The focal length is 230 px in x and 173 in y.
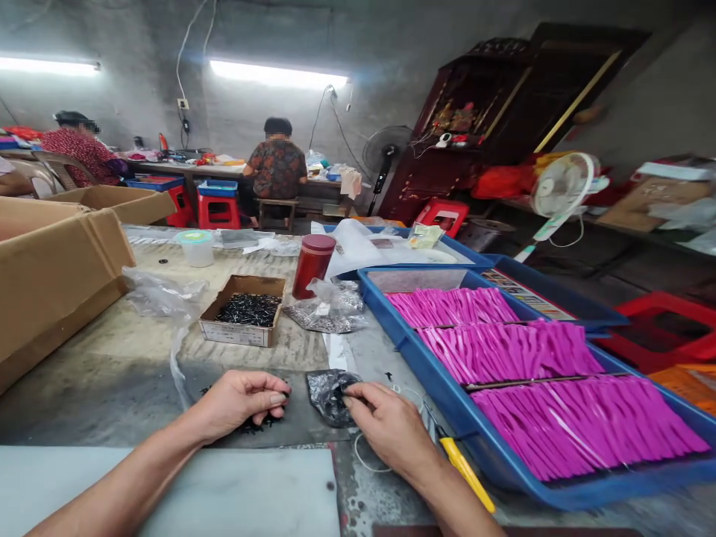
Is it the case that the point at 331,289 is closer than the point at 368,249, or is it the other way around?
the point at 331,289

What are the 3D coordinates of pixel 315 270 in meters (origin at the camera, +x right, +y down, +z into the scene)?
(-0.082, 0.004, 0.444)

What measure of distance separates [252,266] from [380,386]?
1.498 ft

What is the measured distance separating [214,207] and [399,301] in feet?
8.218

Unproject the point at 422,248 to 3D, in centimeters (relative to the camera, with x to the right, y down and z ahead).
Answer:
(20.6, -8.9, 87.4)

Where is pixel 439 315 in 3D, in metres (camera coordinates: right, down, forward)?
(0.144, 0.115, 0.487)

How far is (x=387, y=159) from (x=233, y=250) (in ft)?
6.911

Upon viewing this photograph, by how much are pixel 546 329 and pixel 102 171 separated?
2.694m

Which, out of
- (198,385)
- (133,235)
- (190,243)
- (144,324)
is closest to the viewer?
(198,385)

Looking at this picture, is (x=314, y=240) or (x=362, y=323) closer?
(x=314, y=240)

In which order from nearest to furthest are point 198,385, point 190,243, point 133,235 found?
point 198,385
point 190,243
point 133,235

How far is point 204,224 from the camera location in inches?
70.47

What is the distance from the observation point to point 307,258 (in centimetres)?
42.0

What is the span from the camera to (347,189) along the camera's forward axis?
7.236ft

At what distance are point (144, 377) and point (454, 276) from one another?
0.683 metres

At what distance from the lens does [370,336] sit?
45.9cm

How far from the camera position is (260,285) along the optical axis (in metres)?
0.459

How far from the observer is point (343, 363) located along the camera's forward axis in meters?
0.376

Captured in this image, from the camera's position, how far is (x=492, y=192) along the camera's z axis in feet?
7.467

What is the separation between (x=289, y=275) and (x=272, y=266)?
6.5cm

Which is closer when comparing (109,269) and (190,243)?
(109,269)

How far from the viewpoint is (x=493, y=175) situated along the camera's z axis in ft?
7.150

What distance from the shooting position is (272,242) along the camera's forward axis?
698 mm
